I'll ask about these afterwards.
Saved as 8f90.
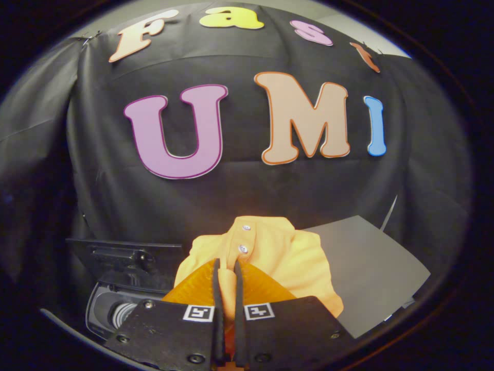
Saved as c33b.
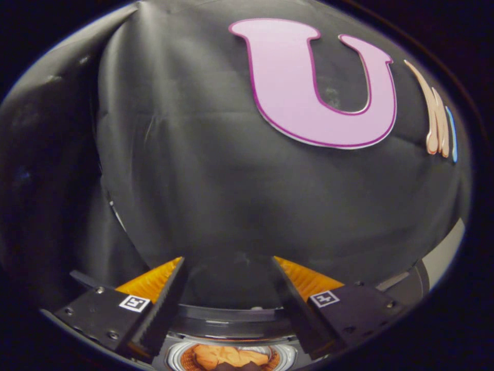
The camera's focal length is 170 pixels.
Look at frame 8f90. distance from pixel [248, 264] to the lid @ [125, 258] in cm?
29.2 centimeters
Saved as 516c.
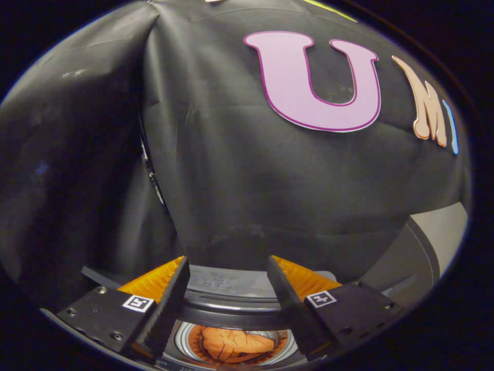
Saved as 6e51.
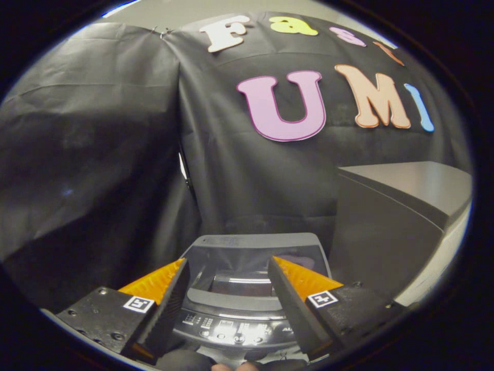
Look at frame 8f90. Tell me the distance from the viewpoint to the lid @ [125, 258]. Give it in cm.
24.8 centimeters
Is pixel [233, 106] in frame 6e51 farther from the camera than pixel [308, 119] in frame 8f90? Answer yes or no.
no
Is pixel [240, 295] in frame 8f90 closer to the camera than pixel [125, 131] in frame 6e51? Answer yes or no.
yes
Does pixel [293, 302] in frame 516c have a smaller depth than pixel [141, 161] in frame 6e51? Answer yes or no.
yes
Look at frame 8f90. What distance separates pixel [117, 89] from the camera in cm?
32.2 centimeters
